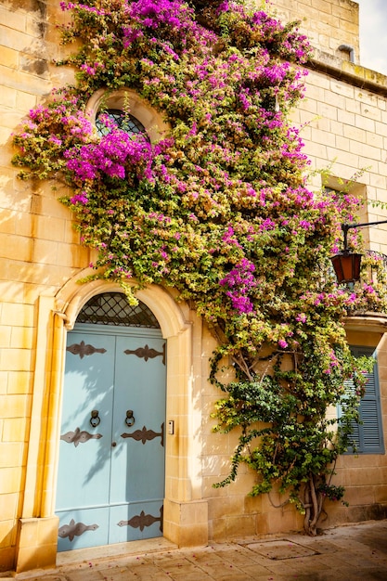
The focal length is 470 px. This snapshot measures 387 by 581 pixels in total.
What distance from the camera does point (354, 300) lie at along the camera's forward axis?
7.05 meters

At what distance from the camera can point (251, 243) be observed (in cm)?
648

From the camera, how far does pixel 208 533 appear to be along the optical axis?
5789mm

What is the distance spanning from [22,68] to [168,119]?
6.30 ft

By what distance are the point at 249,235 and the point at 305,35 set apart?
4.26m

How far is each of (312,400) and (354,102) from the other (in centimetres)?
564

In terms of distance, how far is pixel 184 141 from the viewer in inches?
250

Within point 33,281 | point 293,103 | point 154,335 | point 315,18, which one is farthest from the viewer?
point 315,18

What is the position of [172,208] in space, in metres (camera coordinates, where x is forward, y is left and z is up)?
(6.07, 0.27, 1.05)

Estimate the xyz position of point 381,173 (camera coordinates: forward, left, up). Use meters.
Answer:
(8.79, -3.49, 2.17)

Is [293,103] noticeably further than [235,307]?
Yes

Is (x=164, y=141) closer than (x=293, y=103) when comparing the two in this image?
Yes

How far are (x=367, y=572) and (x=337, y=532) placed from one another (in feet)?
5.45

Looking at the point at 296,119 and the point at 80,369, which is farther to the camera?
the point at 296,119

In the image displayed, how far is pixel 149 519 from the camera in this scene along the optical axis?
19.3ft

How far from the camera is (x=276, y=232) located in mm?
6574

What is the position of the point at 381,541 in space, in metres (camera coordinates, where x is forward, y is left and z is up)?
(6.00, -2.38, -3.17)

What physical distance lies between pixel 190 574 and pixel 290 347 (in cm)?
317

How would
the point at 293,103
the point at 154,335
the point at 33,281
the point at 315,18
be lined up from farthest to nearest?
the point at 315,18 → the point at 293,103 → the point at 154,335 → the point at 33,281

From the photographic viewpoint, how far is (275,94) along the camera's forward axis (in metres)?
7.32

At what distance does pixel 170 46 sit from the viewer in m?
6.61

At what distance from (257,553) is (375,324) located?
145 inches

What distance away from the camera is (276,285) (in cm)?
656
